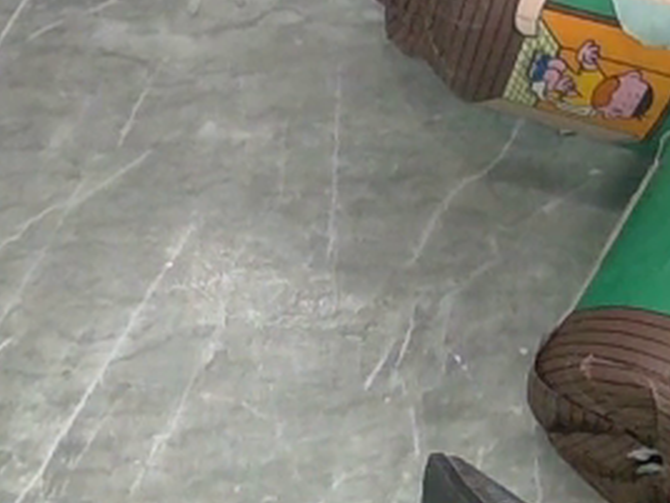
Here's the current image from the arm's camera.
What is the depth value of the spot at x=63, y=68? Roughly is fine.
It's roughly 44 cm from the lens.
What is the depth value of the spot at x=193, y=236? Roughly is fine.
It's roughly 42 cm from the lens.
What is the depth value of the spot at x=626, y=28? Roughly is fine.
It's roughly 35 cm from the lens.
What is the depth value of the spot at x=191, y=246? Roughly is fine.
It's roughly 41 cm from the lens.
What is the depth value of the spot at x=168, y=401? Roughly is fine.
It's roughly 39 cm from the lens.
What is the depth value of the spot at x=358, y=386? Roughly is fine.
It's roughly 40 cm from the lens.
